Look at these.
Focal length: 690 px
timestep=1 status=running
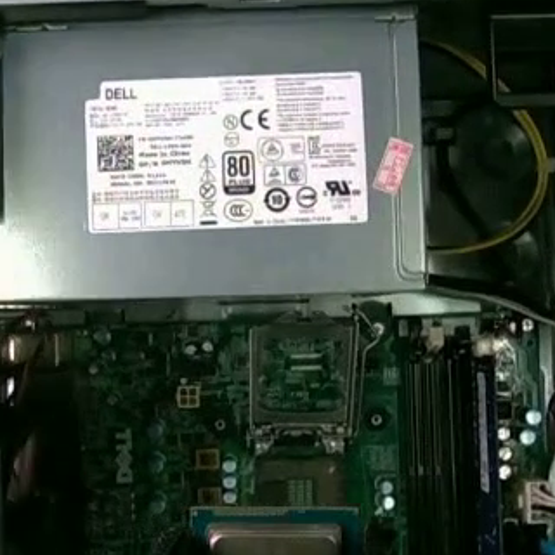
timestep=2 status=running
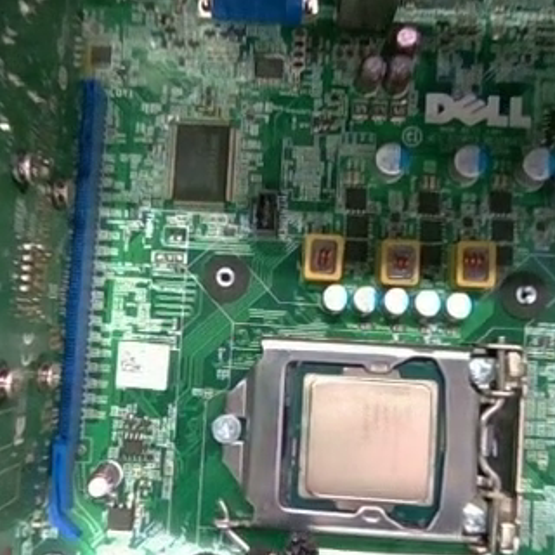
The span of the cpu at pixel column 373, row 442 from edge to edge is 0.032 meters.
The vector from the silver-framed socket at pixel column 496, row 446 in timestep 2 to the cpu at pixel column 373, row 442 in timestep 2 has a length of 0.030 meters.
